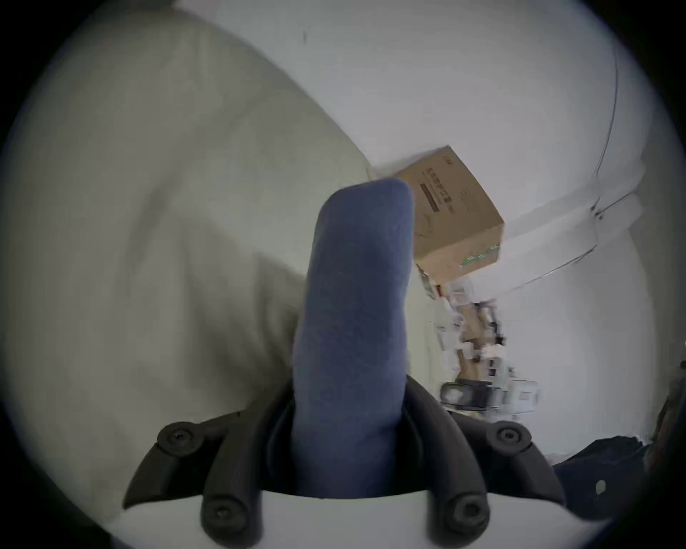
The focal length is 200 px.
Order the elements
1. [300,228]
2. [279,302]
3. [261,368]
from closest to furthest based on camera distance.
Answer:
[261,368], [279,302], [300,228]

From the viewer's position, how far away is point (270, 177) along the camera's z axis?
0.256 meters

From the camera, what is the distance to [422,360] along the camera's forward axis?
0.537 metres

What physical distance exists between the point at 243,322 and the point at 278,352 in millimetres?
45

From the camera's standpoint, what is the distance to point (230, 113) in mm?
213

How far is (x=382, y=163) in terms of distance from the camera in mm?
989

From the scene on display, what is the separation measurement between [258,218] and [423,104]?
986 millimetres

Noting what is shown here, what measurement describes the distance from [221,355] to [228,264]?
80 mm

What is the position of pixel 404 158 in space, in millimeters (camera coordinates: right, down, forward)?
(332, -636, 962)

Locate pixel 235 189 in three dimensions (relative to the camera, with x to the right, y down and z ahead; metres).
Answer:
(-0.122, -0.097, 0.196)

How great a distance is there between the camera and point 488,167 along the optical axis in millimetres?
961

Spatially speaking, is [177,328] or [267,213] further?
[267,213]

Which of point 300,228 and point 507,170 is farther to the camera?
point 507,170

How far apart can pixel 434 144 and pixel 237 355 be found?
120.6 centimetres

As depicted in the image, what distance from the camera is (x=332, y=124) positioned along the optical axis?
29.19 inches

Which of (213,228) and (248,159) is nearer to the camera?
(213,228)

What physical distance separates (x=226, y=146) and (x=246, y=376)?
0.861ft

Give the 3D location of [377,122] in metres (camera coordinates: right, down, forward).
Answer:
(0.163, -0.725, 0.776)

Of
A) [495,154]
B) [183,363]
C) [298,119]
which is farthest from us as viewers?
[495,154]

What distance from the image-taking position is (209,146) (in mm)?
173

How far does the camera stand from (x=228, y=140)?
20.2 cm

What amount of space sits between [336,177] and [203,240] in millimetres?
419

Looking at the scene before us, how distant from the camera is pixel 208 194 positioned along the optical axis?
163mm
